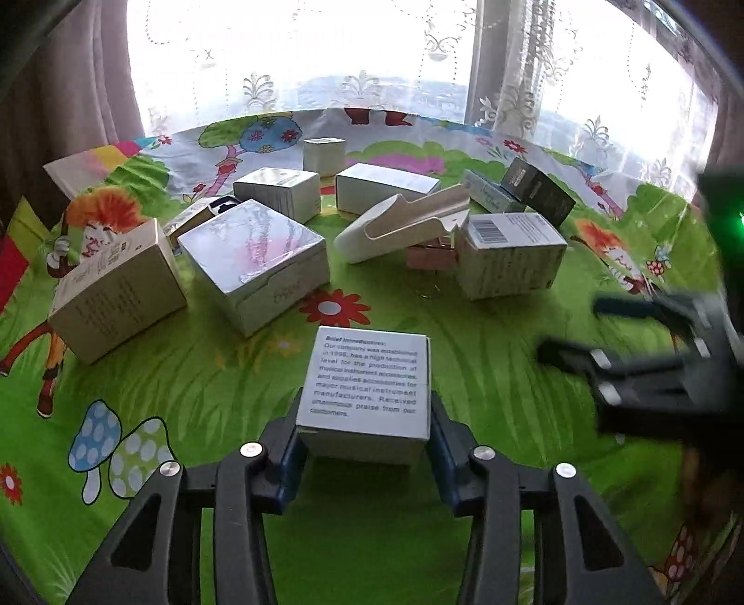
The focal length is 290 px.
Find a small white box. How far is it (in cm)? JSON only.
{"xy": [368, 386], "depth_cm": 9.1}
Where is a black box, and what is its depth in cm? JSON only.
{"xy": [540, 191], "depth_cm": 22.0}
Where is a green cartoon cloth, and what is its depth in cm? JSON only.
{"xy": [488, 353], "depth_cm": 14.8}
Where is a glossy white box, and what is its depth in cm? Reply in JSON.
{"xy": [254, 260], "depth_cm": 14.1}
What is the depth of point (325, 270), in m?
0.171
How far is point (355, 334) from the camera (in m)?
0.103
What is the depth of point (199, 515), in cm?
6.2
